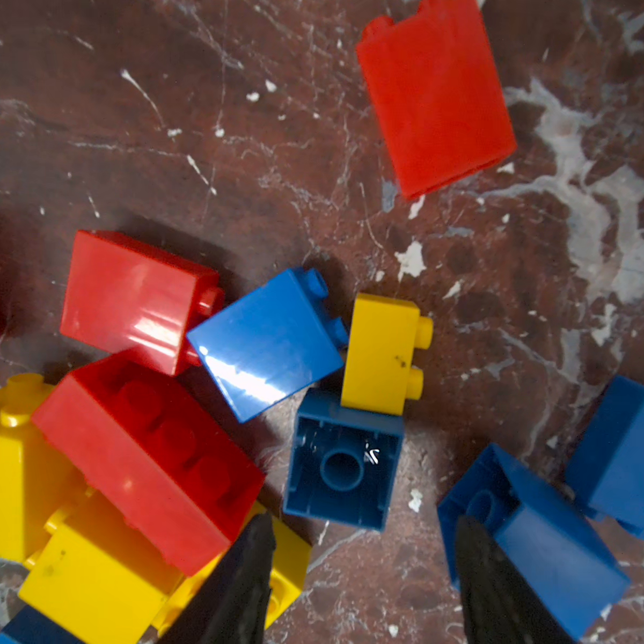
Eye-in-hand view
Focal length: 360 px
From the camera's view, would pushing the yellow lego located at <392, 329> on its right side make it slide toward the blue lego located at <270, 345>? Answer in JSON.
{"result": "yes"}
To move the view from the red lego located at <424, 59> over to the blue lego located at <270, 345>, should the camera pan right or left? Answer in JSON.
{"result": "left"}
